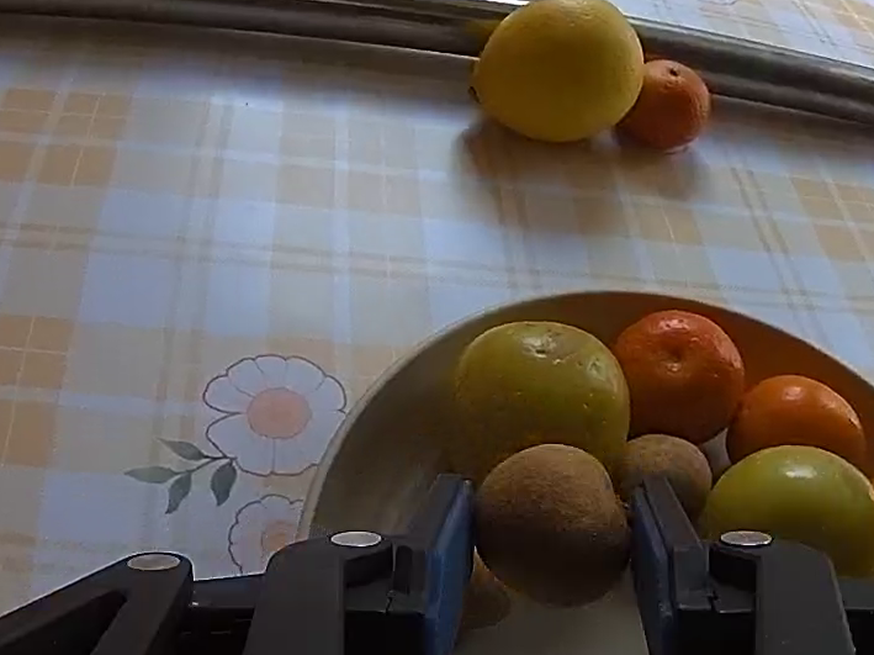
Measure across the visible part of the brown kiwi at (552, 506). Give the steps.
Actual size: about 2.6 cm
Opposite edges: (552, 445), (552, 606)
Apparent size = 606 - 445 = 161 px
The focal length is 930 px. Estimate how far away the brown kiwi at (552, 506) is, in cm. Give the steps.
Depth = focal length * actual size / apparent size = 930 * 2.6 / 161 = 15.0 cm
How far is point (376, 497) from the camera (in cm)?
21.3
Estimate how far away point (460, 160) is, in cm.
33.3
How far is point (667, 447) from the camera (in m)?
0.232
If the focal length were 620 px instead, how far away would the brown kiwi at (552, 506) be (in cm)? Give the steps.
Depth = focal length * actual size / apparent size = 620 * 2.6 / 161 = 10.0 cm
